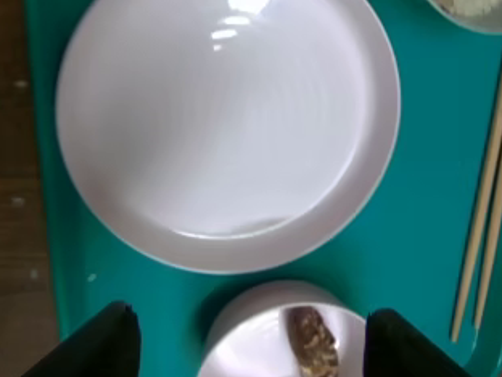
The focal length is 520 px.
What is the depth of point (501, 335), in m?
0.366
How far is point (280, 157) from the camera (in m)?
0.310
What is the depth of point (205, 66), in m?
0.288
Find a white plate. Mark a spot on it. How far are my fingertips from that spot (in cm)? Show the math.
Where the fingertips would meet: pixel (248, 329), depth ≈ 9.5 cm
White plate: pixel (229, 92), depth ≈ 29.4 cm
Ahead = object depth − fingertip depth = 29.4 − 9.5 = 19.9 cm
Right of the fingertips ≈ -1.3 cm
Down from the fingertips ≈ -6.2 cm
Straight-line distance = √(ahead² + right² + down²) = √(19.9² + (-1.3)² + (-6.2)²) = 20.9 cm
